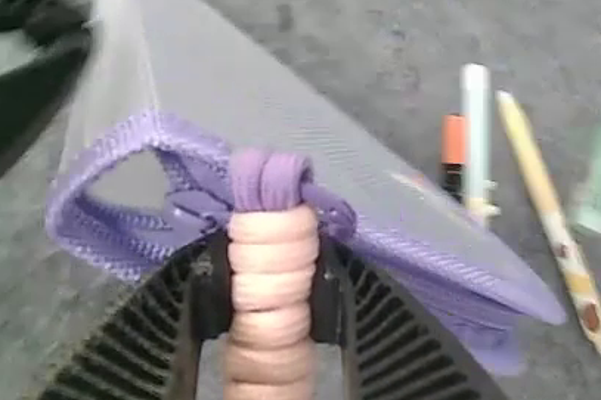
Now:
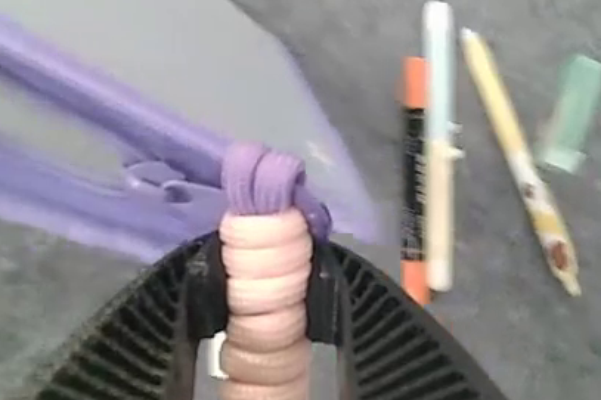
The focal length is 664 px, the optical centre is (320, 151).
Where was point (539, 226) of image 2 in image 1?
[572, 286]
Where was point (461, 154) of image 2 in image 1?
[497, 211]
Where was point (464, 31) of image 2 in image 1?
[500, 93]
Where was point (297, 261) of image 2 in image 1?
moved
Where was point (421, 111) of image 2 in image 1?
[459, 167]
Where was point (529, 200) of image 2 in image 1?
[562, 260]
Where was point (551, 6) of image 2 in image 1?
[583, 75]
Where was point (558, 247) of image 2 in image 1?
[590, 308]
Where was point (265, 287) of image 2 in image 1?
moved
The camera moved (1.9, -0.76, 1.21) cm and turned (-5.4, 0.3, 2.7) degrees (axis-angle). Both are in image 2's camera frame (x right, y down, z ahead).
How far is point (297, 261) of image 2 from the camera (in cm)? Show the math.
In image 1: it moved, so can't triangulate
Estimated depth ≈ 13.0 cm
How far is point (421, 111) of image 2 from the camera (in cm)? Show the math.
In image 1: (459, 167)
Lens distortion: small
Corrected for the turn = (459, 167) rotated by (5.4, -0.3, -2.7) degrees = (455, 98)
Disparity in x = 455 - 421 = 34 px
Pixels from centre = 455 - 320 = 135 px
Depth = (focal length * move right - pixels from centre * move ahead) / disparity = (664 * 1.9 - 135 * 1.21) / 34 = (1261.6 - 163.35) / 34 = 1098.25 / 34 = 32.3 cm
